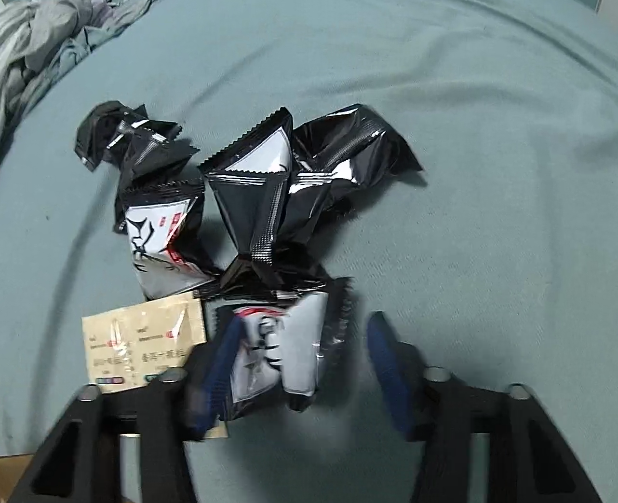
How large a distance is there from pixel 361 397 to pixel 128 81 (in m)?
0.353

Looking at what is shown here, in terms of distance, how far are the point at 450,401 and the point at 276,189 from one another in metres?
0.099

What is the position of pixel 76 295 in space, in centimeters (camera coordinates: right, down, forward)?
(-15.7, 3.2, 15.5)

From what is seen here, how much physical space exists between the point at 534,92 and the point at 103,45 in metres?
0.616

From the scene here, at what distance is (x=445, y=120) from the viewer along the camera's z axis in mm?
159

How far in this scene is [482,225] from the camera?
5.28 inches

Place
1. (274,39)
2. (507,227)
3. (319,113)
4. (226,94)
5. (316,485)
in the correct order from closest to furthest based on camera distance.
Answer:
1. (316,485)
2. (507,227)
3. (319,113)
4. (226,94)
5. (274,39)

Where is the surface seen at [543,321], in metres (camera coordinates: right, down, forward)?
(0.118, 0.036, 0.112)

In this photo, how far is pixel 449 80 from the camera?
0.561 feet

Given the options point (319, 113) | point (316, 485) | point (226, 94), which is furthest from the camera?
point (226, 94)

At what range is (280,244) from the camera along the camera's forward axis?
0.389 feet

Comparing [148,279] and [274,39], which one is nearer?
[148,279]

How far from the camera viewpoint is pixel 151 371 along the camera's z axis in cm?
13.1

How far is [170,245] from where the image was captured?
0.394 ft

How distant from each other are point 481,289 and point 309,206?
9.0 cm

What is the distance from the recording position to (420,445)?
0.347 feet

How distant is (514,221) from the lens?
0.132 m

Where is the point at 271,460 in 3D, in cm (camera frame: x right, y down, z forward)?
(-1.7, 9.7, 11.2)

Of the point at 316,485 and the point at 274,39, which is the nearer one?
the point at 316,485

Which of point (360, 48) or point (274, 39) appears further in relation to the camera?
point (274, 39)

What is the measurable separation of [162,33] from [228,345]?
411mm

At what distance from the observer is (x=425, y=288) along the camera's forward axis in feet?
0.424
